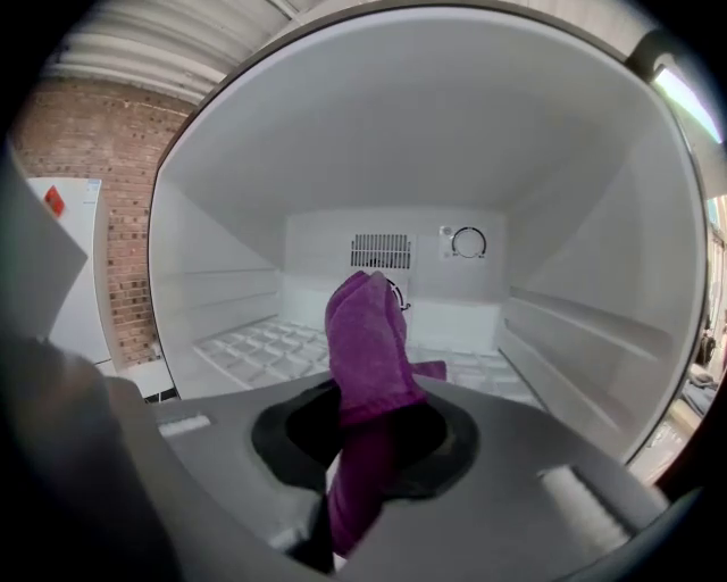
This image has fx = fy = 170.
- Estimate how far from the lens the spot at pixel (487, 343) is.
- 19.7 centimeters.
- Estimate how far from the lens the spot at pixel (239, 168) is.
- 11.2 centimeters.
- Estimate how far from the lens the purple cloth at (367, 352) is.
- 8.7 centimeters.
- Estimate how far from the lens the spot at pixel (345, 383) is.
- 8.1 centimeters.
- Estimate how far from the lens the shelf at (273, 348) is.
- 17.6 centimeters.
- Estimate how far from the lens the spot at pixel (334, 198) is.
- 20.1 centimeters.
